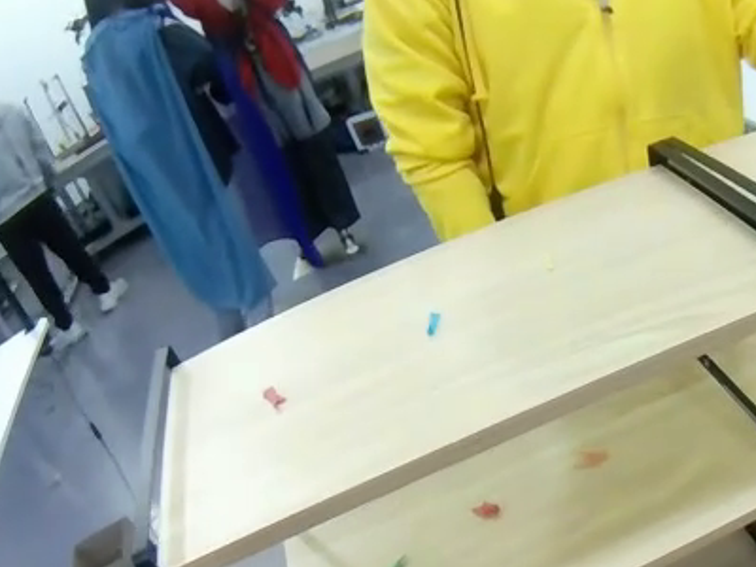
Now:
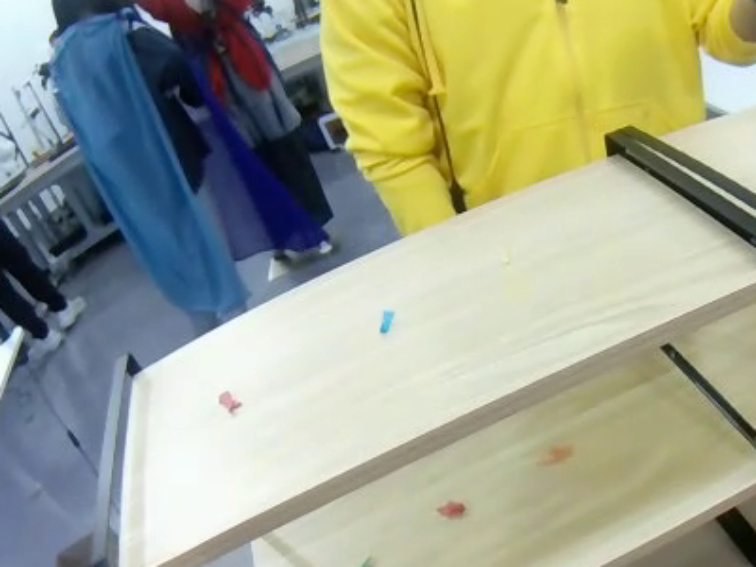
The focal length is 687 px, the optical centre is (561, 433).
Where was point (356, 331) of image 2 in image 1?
[401, 331]
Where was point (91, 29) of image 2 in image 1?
[123, 24]
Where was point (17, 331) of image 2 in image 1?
[42, 321]
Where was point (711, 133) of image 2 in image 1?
[752, 146]
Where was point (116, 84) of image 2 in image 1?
[146, 78]
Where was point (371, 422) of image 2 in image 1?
[419, 421]
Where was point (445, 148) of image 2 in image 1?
[485, 153]
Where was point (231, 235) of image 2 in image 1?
[258, 233]
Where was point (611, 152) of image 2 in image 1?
[653, 162]
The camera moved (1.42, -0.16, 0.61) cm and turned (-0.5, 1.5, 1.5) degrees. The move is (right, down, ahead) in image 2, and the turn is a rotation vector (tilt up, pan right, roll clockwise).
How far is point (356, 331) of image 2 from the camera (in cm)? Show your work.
Match in image 1: (401, 331)
Lens distortion: too large to triangulate
Depth ≈ 40.1 cm
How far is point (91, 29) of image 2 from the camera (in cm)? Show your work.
Match in image 1: (123, 24)
Lens distortion: too large to triangulate
Depth ≈ 155.2 cm
